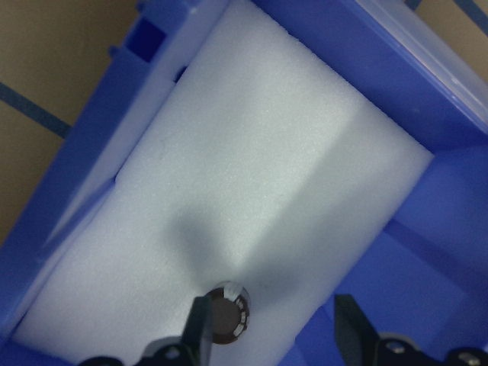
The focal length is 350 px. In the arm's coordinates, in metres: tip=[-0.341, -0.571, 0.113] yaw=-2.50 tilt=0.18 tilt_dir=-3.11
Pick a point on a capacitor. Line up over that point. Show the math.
Capacitor: at (229, 313)
Going straight down, the gripper lands at: (243, 241)
Gap right in the picture ≈ -0.021 m
Gap up in the picture ≈ 0.013 m, ignoring height (the point only appears below the landing spot because of the viewpoint)
Picture right, in the arm's axes = (cos(yaw), sin(yaw)) = (cos(-2.50), sin(-2.50)) = (-0.801, -0.598)
Picture up, in the arm's axes = (-sin(yaw), cos(yaw)) = (0.598, -0.801)
Move = gap right · picture right + gap up · picture up = -0.021 · (-0.801, -0.598) + 0.013 · (0.598, -0.801) = (0.025, 0.002) m
Target = tip + move = (-0.341, -0.571) + (0.025, 0.002) = (-0.316, -0.569) m
Distance to move = √(0.025² + 0.002²) = 0.025 m
Lined up before moving (within 0.02 m)? 0.025 ≥ 0.02, so no
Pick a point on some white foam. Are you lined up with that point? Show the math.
White foam: at (252, 191)
Going straight down, the gripper lands at: (243, 241)
Gap right in the picture ≈ 0.006 m
Gap up in the picture ≈ 0.037 m
Picture right, in the arm's axes = (cos(yaw), sin(yaw)) = (cos(-2.50), sin(-2.50)) = (-0.801, -0.598)
Picture up, in the arm's axes = (-sin(yaw), cos(yaw)) = (0.598, -0.801)
Move = gap right · picture right + gap up · picture up = 0.006 · (-0.801, -0.598) + 0.037 · (0.598, -0.801) = (0.017, -0.033) m
Target = tip + move = (-0.341, -0.571) + (0.017, -0.033) = (-0.324, -0.604) m
Distance to move = √(0.017² + (-0.033)²) = 0.037 m
Lined up (within 0.02 m)? 0.037 ≥ 0.02, so no
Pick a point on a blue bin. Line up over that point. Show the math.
Blue bin: at (427, 91)
Going straight down, the gripper lands at: (243, 241)
Gap right in the picture ≈ 0.098 m
Gap up in the picture ≈ 0.099 m
Picture right, in the arm's axes = (cos(yaw), sin(yaw)) = (cos(-2.50), sin(-2.50)) = (-0.801, -0.598)
Picture up, in the arm's axes = (-sin(yaw), cos(yaw)) = (0.598, -0.801)
Move = gap right · picture right + gap up · picture up = 0.098 · (-0.801, -0.598) + 0.099 · (0.598, -0.801) = (-0.019, -0.138) m
Target = tip + move = (-0.341, -0.571) + (-0.019, -0.138) = (-0.360, -0.709) m
Distance to move = √((-0.019)² + (-0.138)²) = 0.139 m
Lined up before moving (within 0.02 m)? 0.139 ≥ 0.02, so no
